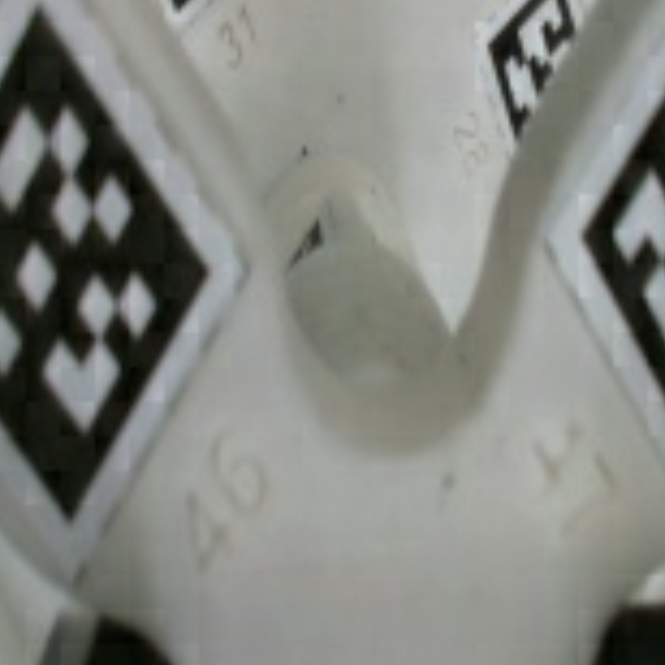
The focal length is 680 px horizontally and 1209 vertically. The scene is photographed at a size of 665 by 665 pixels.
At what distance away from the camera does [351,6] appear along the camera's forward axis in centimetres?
14.4

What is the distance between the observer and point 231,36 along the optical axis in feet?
0.442

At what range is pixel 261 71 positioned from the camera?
0.136 metres

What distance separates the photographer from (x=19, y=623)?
0.183 meters

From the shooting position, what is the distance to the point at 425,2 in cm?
13.8

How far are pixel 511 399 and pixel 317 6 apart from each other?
97 mm

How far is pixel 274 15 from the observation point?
13.5 cm

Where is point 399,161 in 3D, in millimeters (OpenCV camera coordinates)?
(14, -20, 141)

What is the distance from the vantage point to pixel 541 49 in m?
0.138

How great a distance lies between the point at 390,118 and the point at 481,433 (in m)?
0.087

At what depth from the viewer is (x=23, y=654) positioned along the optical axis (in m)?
0.183

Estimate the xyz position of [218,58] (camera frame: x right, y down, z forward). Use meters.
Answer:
(-0.023, -0.031, 0.135)

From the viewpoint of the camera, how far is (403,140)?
0.460 ft

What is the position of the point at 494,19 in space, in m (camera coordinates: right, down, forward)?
(0.033, -0.036, 0.137)
